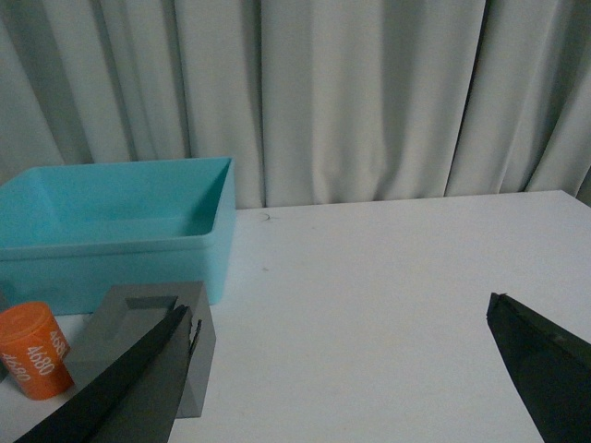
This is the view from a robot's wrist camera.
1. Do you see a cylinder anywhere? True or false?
true
